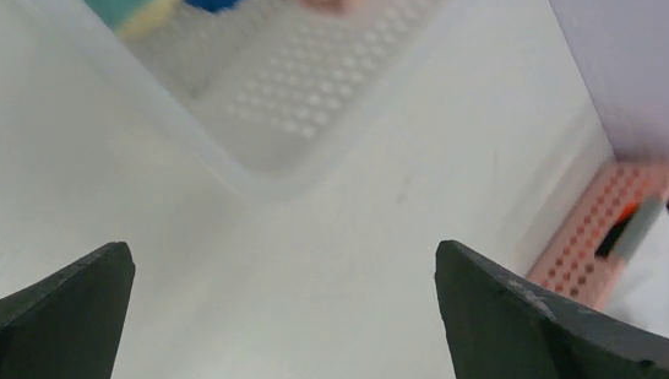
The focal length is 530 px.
What is the depth value of the point at column 112, row 72? In centimeters, please. Answer: 20.4
the depth at the point at column 219, row 222? In centimeters, please. Answer: 34.5
how far away is the point at column 326, row 81 from the camera in this shot
In centimeters, please. Answer: 28.8
Which is nearer to us in this shot, the point at column 216, row 333 or the point at column 96, row 331? Answer: point at column 96, row 331
Tell me how far into the scene the point at column 204, row 377 sits, measured from the camera. In centimeters, please. Answer: 35.3
how far away is the point at column 427, row 369 from the camera in this shot
In centimeters, please. Answer: 48.8
Measure the straight-line distance from the point at column 427, row 369 to the point at column 219, row 222. In centimeters, please. Answer: 25.6
